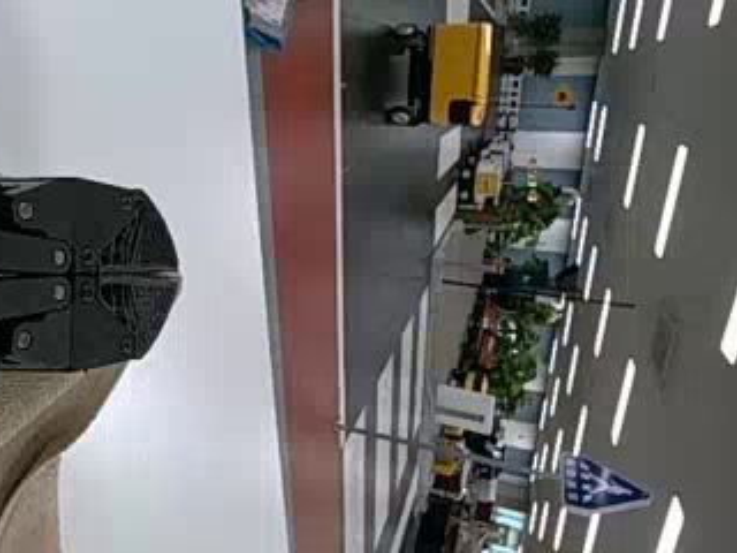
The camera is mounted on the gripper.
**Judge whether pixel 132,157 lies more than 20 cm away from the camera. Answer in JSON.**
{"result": true}

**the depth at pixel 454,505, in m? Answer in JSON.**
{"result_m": 9.395}

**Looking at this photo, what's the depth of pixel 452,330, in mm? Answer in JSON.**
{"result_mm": 9309}

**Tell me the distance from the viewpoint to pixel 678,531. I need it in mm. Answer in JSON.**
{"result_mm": 4351}

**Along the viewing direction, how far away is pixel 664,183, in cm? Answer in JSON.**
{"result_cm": 612.6}

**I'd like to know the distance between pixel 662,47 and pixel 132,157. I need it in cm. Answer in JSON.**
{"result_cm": 839.1}

